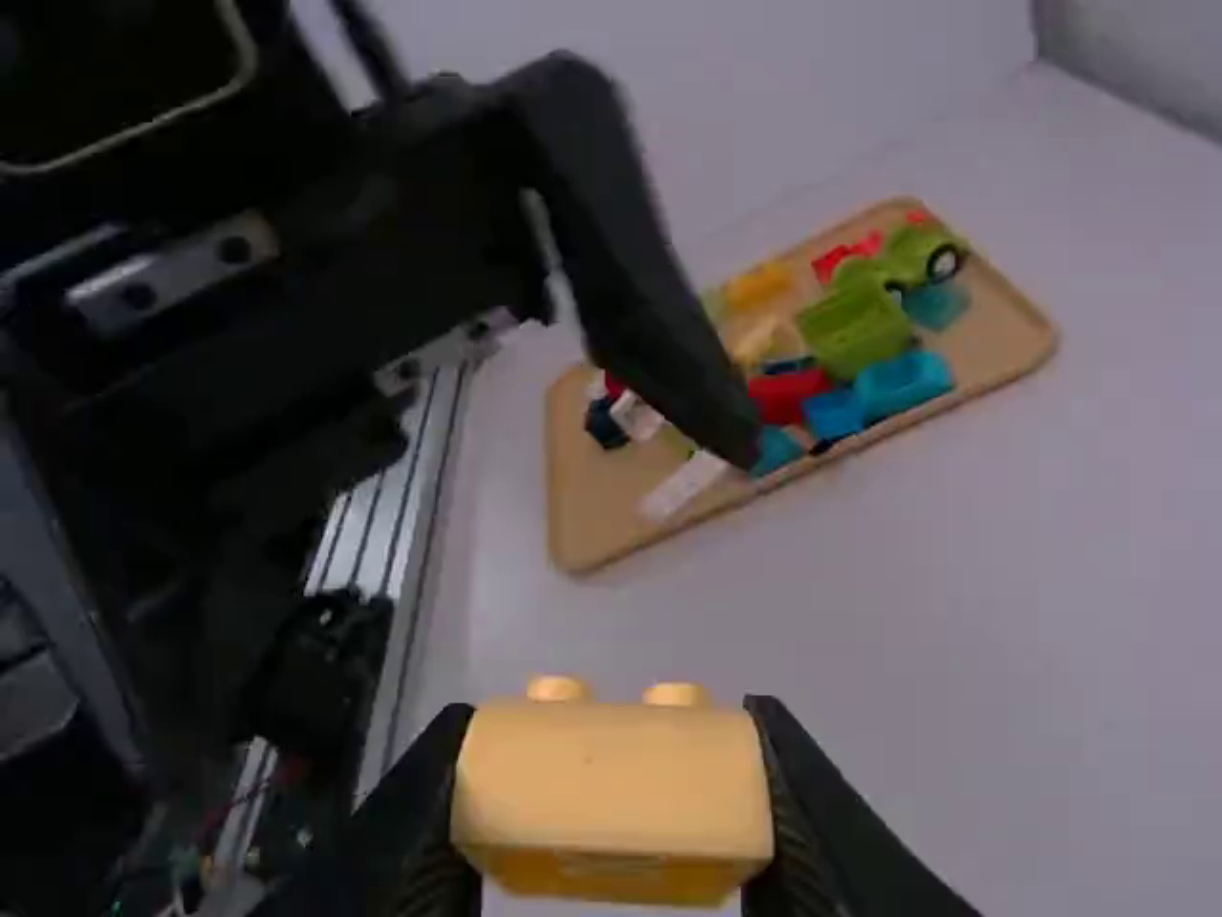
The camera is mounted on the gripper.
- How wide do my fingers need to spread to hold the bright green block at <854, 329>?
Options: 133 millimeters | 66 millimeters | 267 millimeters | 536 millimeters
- 66 millimeters
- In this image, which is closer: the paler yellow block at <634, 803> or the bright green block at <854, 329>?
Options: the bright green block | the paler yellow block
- the paler yellow block
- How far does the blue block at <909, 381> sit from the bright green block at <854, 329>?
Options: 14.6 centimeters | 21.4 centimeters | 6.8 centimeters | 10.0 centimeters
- 6.8 centimeters
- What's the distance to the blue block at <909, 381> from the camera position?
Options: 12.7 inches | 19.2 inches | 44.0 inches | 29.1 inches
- 19.2 inches
